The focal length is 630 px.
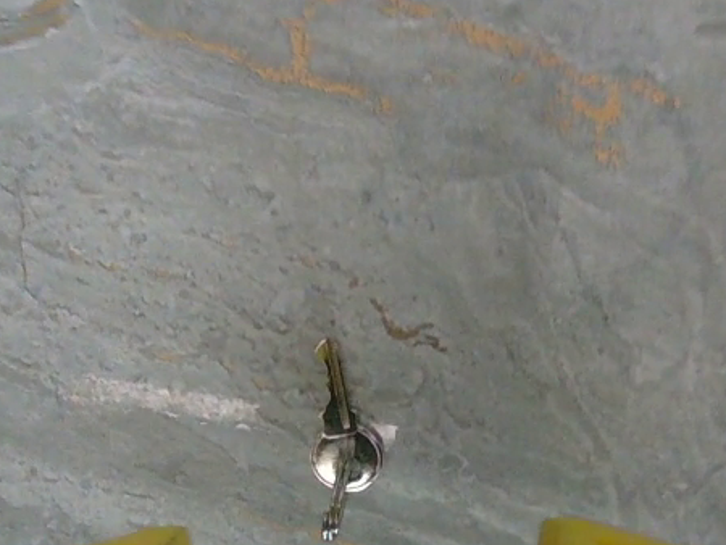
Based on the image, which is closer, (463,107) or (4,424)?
(463,107)

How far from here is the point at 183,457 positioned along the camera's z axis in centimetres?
12.7

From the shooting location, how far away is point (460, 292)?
0.112 m

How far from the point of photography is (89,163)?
11.9 cm

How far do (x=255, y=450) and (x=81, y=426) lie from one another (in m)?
0.038

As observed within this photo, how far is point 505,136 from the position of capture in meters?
0.106

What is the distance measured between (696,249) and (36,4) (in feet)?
0.403

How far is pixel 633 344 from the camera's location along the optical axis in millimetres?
109

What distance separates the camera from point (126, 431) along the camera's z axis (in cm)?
12.8

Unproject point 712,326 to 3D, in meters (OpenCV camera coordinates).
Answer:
(0.059, 0.009, 0.106)

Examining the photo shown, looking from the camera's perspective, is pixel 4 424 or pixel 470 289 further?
pixel 4 424

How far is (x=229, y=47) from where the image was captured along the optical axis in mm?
111

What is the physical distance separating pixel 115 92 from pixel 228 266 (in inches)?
1.47

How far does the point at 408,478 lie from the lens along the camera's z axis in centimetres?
12.0

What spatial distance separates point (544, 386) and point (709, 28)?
6.3 centimetres

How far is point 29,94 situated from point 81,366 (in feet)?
0.175

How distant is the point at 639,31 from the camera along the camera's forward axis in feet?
0.330

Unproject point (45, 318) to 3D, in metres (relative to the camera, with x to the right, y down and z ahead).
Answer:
(-0.064, 0.009, 0.126)

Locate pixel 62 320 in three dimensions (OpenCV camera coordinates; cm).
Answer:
(-6.1, 1.0, 12.6)

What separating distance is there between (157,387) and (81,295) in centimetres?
2.4
